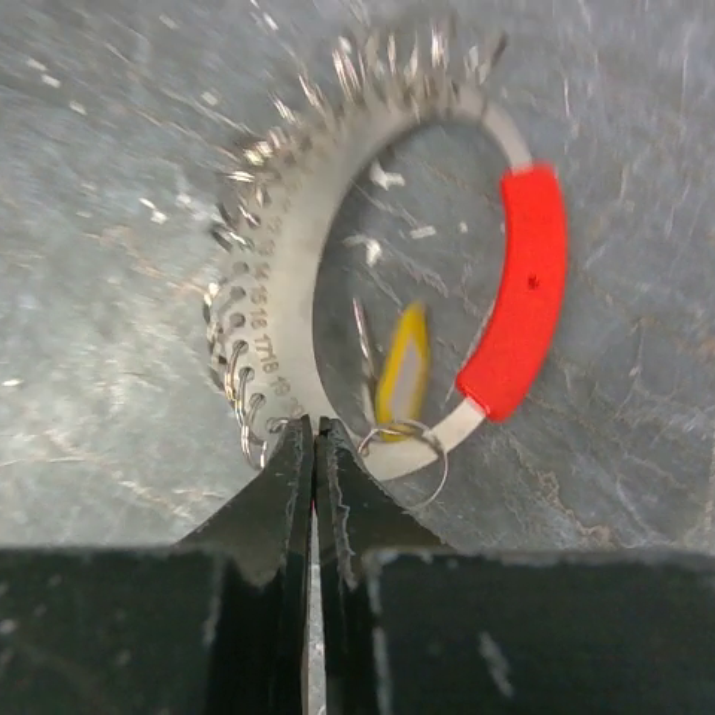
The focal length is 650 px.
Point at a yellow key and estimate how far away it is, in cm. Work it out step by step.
Location: (404, 365)
Opposite edges: (392, 427), (422, 304)
Size in pixels = sqrt((422 - 392)**2 + (427 - 304)**2) = 127 px
Physical size ~ 4.1 cm
Distance from the camera = focal length * physical size / size in pixels = 650 * 4.1 / 127 = 21.0 cm
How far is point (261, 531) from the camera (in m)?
0.083
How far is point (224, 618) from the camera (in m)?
0.036
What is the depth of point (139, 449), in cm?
21.2
